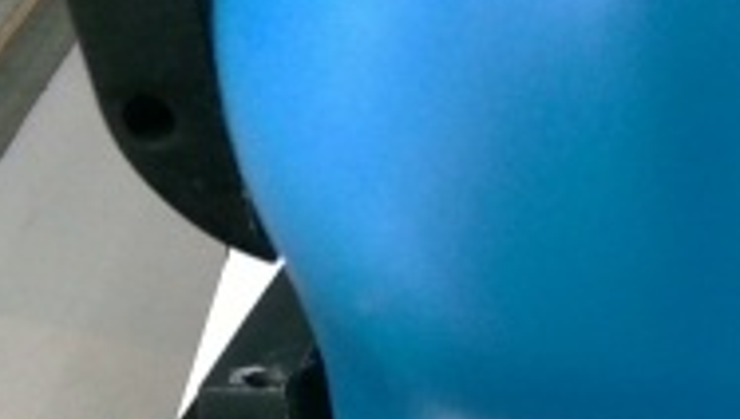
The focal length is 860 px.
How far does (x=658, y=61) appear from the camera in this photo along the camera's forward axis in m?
0.039

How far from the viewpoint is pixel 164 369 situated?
110.3cm

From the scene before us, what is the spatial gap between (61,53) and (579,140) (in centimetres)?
159.7

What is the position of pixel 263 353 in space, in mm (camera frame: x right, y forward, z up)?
(-10, 83, -14)

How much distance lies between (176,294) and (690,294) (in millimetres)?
1170

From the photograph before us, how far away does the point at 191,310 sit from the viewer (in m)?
1.155

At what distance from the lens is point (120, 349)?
1127 mm

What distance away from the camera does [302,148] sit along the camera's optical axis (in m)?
0.048

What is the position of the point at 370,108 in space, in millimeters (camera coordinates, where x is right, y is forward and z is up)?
(0, 45, 5)

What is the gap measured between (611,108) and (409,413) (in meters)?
0.023

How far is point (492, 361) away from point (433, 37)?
1.7 centimetres

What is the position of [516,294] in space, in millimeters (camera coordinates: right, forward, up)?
(8, 44, -4)

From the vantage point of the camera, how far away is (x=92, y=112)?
1431mm

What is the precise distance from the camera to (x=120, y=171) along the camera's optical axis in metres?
1.336

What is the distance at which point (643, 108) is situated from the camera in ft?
0.130

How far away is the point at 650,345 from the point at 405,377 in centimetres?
1.4

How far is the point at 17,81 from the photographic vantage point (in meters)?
1.482
